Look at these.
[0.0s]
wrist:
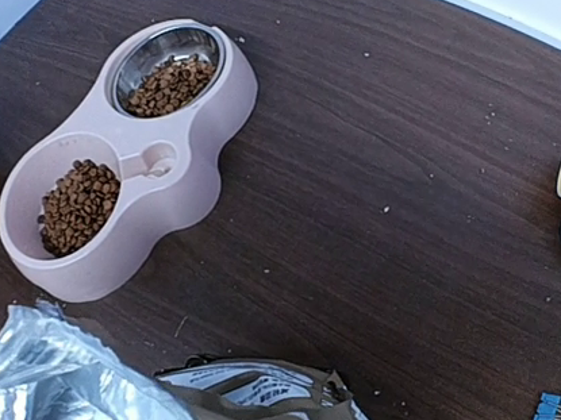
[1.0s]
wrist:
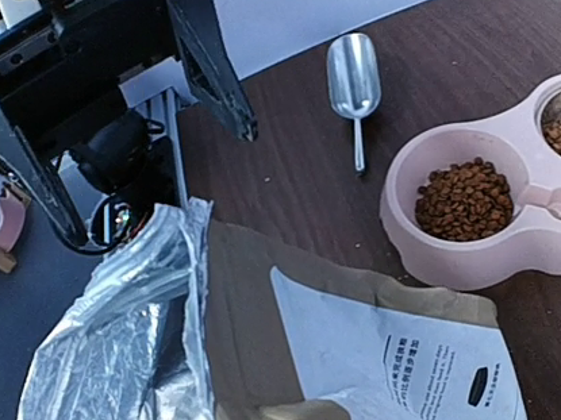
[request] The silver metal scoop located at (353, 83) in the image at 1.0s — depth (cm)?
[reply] 49.6
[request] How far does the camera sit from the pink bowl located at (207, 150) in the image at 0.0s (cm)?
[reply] 40.2
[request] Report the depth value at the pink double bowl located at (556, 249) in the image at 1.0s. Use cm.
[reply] 33.3
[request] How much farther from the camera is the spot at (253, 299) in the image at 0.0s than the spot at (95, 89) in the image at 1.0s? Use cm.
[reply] 14.5
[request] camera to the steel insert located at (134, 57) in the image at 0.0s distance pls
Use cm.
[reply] 43.7
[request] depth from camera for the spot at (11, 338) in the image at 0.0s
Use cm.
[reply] 9.5
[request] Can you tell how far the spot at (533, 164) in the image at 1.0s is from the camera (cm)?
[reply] 36.1
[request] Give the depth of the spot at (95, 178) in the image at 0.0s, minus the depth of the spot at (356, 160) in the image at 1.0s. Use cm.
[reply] -7.9
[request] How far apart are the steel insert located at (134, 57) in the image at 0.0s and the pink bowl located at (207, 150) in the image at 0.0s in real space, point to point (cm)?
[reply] 13.9
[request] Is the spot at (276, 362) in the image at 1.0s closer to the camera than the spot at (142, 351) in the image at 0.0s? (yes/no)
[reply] Yes.
